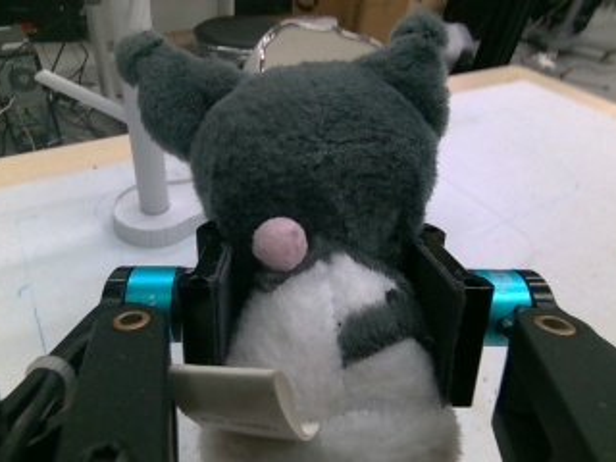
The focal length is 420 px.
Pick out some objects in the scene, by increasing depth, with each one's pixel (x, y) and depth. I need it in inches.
1. white stand: [162, 208]; 11.4 in
2. black round stool: [231, 39]; 49.0 in

